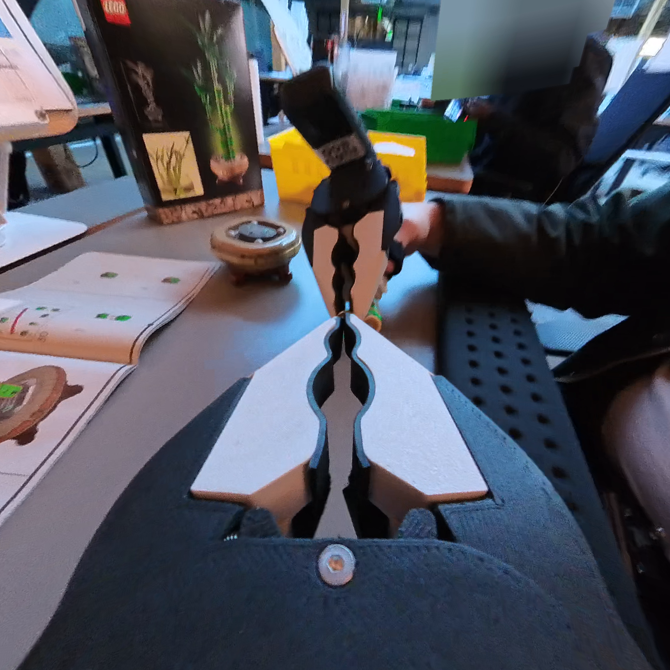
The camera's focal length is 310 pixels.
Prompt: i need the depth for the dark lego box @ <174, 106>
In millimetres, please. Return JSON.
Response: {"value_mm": 455}

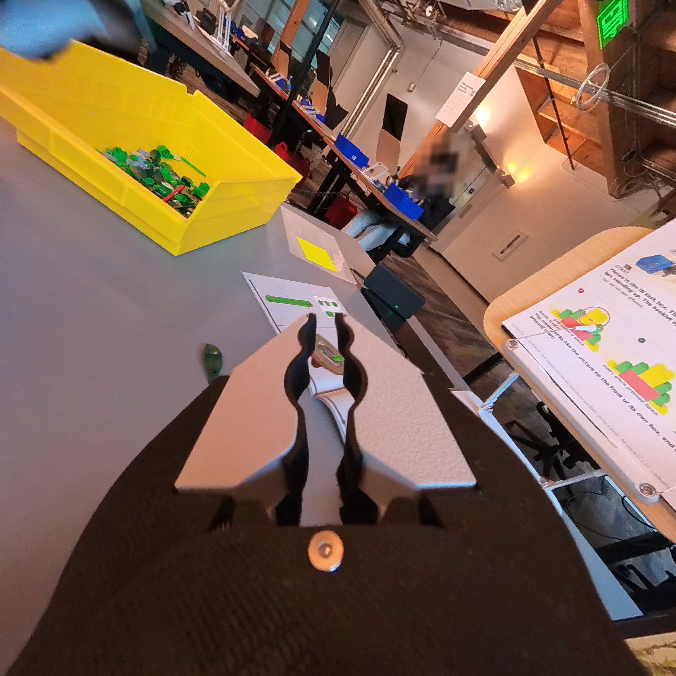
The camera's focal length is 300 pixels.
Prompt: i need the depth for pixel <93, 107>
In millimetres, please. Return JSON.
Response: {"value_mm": 350}

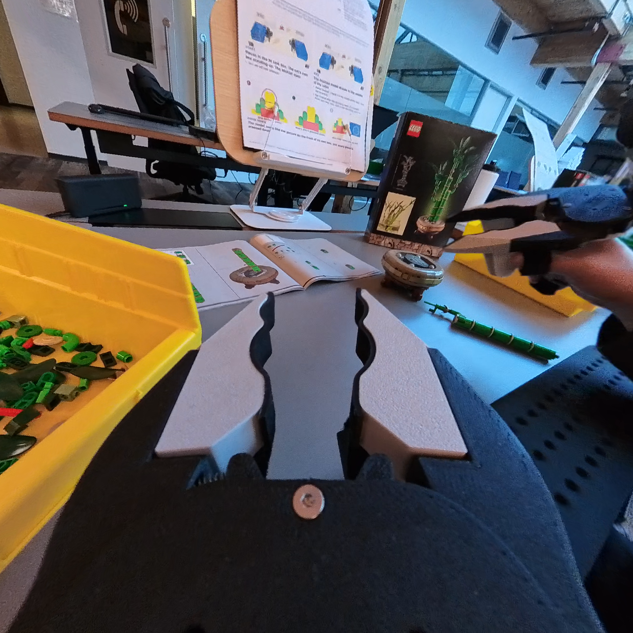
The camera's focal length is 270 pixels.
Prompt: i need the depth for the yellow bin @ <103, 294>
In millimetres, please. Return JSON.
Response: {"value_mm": 208}

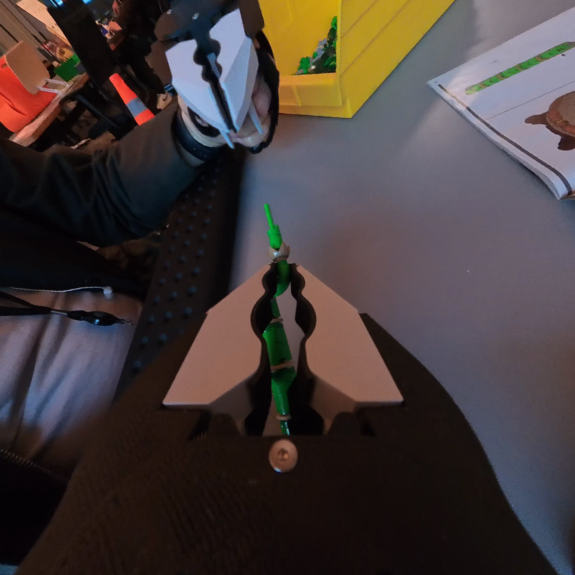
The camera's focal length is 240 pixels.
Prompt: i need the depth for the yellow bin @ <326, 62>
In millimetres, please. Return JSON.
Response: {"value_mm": 348}

